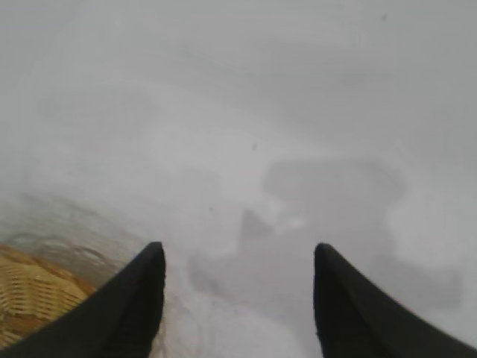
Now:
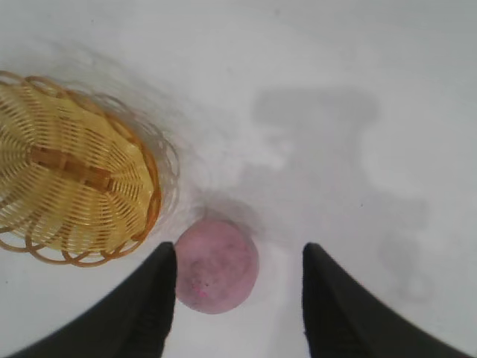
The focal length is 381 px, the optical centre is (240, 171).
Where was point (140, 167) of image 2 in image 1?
hidden
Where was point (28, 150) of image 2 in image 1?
out of view
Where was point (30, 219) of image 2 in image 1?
out of view
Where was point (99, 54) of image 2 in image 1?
[77, 206]
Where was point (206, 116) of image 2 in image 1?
[190, 262]
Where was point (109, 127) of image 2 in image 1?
[82, 292]
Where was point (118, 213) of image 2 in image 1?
out of view
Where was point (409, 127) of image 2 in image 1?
[417, 257]
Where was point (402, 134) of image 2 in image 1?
[411, 266]
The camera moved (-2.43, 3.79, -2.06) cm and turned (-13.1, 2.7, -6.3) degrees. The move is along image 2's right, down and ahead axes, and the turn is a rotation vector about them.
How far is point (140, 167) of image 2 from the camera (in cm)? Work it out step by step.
Same point in image 1: hidden, so can't triangulate
Depth ≈ 26.7 cm
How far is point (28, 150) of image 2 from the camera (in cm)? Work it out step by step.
Same point in image 1: out of view, so can't triangulate
Depth ≈ 30.0 cm
